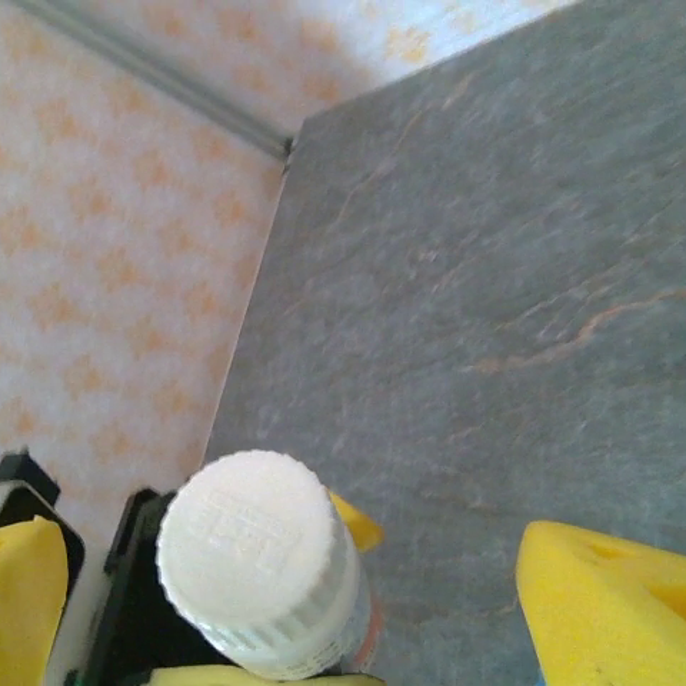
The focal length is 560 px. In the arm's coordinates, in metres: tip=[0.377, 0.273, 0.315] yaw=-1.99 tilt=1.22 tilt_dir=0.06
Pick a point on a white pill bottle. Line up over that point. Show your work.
White pill bottle: at (260, 570)
Where the gripper would land: right of the picture
Offset right in the picture ≈ -0.025 m
Offset up in the picture ≈ 0.000 m
Picture right, in the arm's axes = (cos(yaw), sin(yaw)) = (cos(-1.99), sin(-1.99)) = (-0.407, -0.913)
Picture up, in the arm's axes = (-sin(yaw), cos(yaw)) = (0.913, -0.407)
Move = offset right · picture right + offset up · picture up = -0.025 · (-0.407, -0.913) + 0.000 · (0.913, -0.407) = (0.010, 0.023) m
Goal = tip + move = (0.377, 0.273) + (0.010, 0.023) = (0.387, 0.296) m
Distance to move = √(0.010² + 0.023²) = 0.025 m
Already lined up (within 0.02 m)? 0.025 ≥ 0.02, so no
